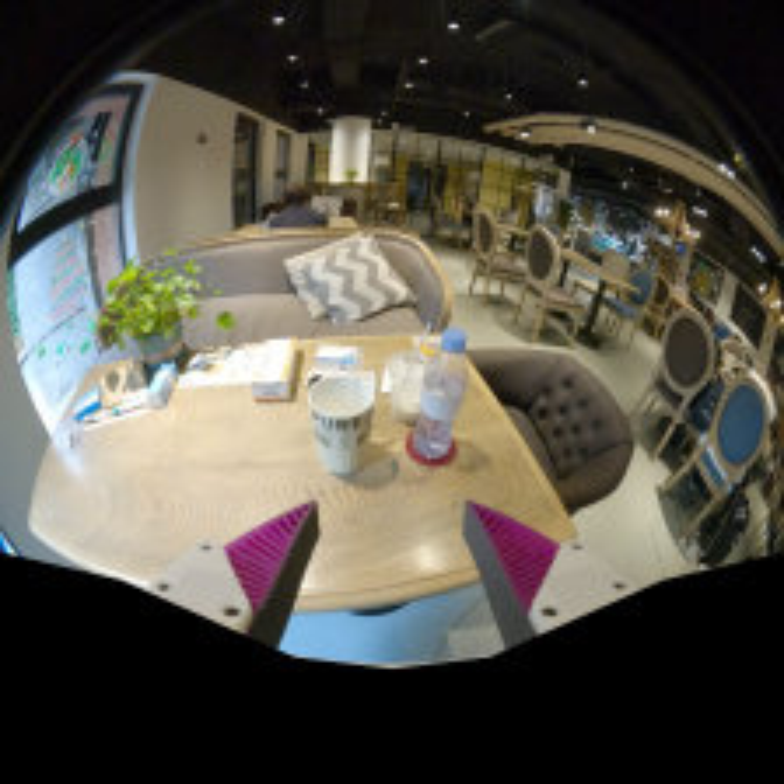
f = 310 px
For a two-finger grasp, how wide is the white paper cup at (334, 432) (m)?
roughly 0.074 metres
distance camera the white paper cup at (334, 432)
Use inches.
roughly 15.3 inches
